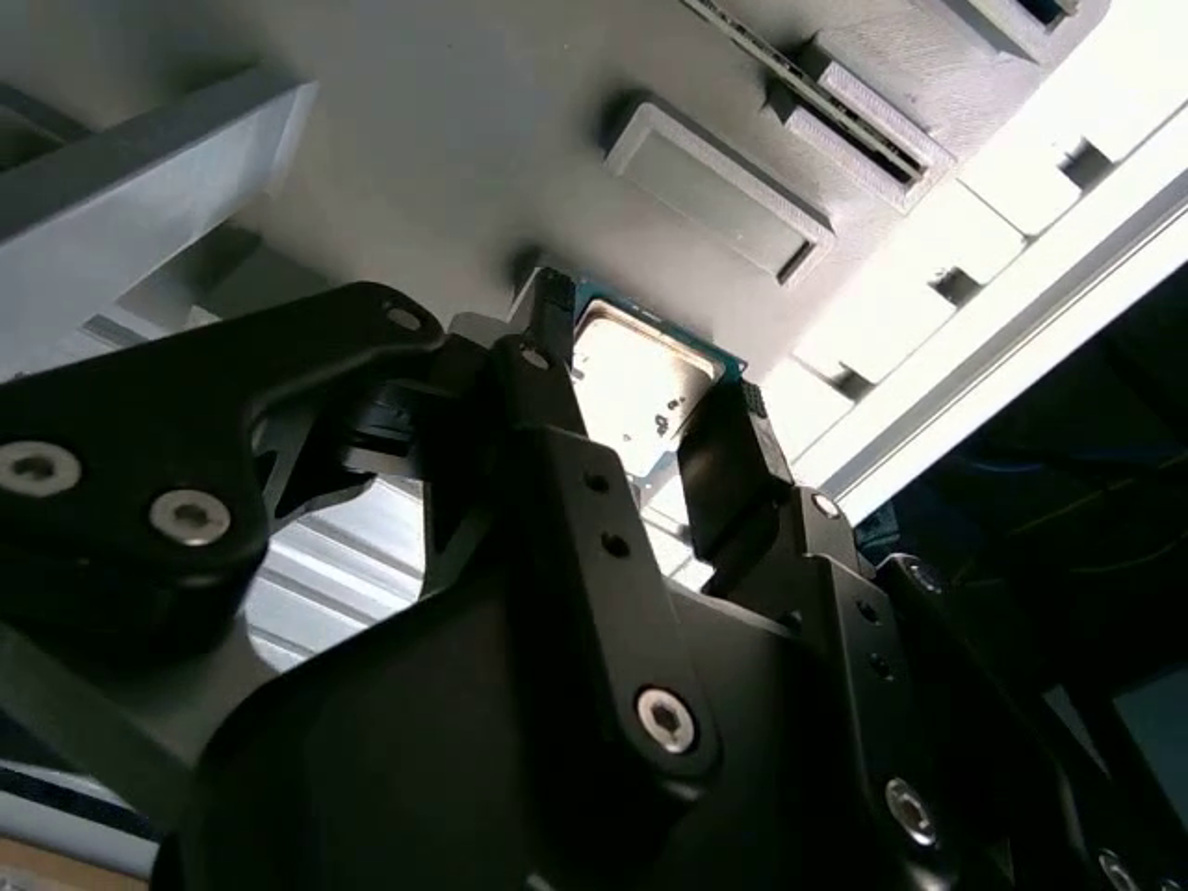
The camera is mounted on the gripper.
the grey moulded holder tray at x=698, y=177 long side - 2.2 in.
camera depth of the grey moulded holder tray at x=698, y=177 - 6.8 in.
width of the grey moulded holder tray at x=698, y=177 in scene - 0.7 in.
